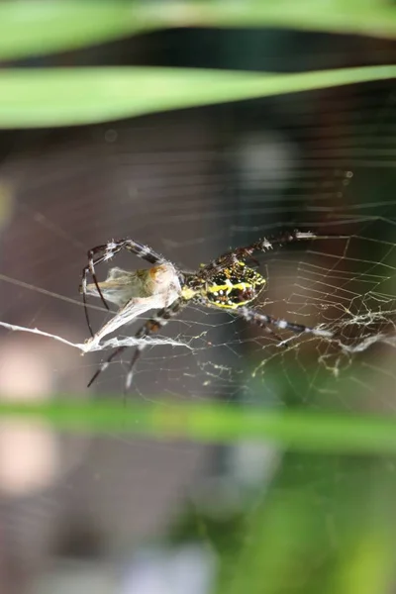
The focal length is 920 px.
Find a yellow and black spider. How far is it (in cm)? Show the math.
Position in the image: (183, 288)
Endpoints: (82, 294), (316, 237)
Apparent size = √((316 - 82)² + (294 - 237)²) = 241 px
Actual size ≈ 4.6 cm
Distance = focal length × actual size / apparent size = 920 × 4.6 / 241 = 17.6 cm
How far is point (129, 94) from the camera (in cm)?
15.6
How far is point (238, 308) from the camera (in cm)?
17.7
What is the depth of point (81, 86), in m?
0.158
